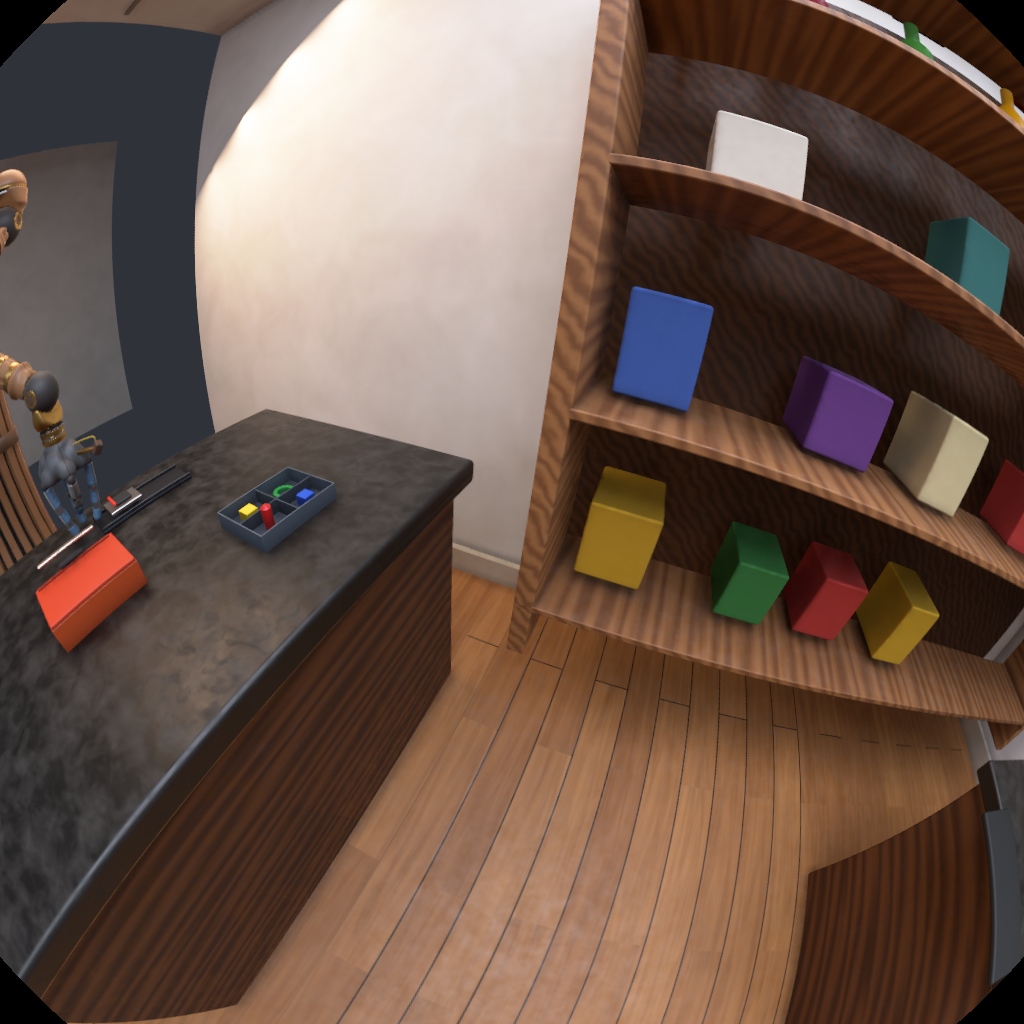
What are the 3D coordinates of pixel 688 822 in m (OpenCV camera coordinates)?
(0.559, 0.983, 0.948)

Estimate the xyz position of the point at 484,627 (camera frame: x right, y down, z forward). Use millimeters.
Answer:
(-110, 461, 1587)

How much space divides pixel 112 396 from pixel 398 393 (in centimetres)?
432.6

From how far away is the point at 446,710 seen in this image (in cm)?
125.8

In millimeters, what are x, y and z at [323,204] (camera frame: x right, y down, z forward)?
(-758, -1236, 1194)

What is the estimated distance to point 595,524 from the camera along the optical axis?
0.969 m

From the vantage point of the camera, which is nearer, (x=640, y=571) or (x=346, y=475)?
(x=346, y=475)

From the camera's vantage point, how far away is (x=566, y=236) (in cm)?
103.8

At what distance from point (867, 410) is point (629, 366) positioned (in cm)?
52.8

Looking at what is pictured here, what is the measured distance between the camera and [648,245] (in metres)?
0.867

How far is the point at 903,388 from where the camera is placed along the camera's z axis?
0.745 metres

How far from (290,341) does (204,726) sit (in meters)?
1.757

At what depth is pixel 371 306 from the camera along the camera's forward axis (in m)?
1.375

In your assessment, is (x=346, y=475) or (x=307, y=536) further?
(x=346, y=475)

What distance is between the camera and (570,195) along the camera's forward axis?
3.158 ft

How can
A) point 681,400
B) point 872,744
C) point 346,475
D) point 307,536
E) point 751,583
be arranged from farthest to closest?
1. point 872,744
2. point 751,583
3. point 346,475
4. point 681,400
5. point 307,536

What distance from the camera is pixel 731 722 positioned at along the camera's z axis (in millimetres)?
1265

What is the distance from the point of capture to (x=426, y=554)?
35.76 inches

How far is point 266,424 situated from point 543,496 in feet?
2.726

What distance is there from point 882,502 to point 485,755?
4.163 ft

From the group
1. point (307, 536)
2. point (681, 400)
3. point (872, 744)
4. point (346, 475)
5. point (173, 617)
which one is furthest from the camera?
point (872, 744)

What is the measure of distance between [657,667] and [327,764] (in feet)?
4.144

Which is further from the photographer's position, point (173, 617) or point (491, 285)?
point (491, 285)
